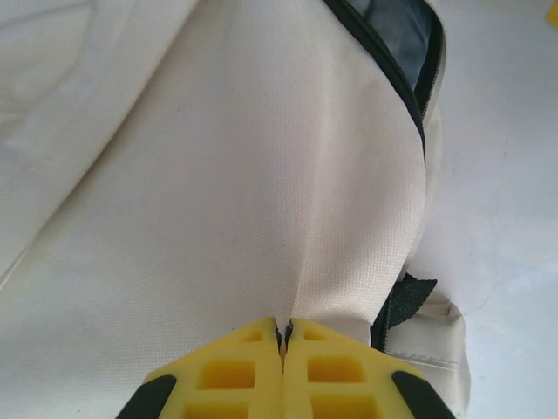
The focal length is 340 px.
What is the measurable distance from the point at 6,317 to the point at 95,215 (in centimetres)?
7.3

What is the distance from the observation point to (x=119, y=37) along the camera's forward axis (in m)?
0.191

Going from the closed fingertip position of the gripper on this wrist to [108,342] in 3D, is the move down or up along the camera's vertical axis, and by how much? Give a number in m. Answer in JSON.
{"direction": "down", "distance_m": 0.040}

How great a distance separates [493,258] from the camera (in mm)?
227

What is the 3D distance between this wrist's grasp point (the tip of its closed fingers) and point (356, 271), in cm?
3.6

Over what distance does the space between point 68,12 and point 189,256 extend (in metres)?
0.151

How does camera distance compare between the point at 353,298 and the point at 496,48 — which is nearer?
the point at 353,298

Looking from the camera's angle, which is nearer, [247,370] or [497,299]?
[247,370]

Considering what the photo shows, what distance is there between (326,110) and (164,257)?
0.381 ft

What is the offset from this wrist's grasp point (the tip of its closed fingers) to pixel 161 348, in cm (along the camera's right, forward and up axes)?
(-6.5, 8.9, -4.1)

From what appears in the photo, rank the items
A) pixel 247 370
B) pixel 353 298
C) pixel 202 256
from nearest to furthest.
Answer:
pixel 247 370, pixel 353 298, pixel 202 256

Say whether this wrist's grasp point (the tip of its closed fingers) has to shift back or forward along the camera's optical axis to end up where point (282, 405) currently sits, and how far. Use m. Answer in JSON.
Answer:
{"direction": "back", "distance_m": 0.034}

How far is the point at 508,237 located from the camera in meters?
0.228

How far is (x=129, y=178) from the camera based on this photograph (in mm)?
195

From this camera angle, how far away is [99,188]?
19.7cm

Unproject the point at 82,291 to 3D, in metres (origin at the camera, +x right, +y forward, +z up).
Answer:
(-0.110, 0.190, -0.047)

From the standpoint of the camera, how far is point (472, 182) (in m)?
0.223

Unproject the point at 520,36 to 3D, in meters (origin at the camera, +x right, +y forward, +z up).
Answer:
(0.157, 0.222, 0.112)

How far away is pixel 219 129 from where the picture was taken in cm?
18.0

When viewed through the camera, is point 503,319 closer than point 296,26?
No

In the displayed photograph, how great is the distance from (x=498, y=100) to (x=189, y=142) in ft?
0.653

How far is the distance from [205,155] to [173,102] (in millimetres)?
39

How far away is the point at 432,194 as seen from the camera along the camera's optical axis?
0.218 meters

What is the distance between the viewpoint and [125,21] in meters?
0.190

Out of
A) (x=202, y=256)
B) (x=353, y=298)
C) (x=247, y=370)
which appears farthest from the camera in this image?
(x=202, y=256)

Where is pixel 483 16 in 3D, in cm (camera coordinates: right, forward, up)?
(13.1, 21.8, 12.3)

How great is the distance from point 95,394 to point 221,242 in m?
0.110
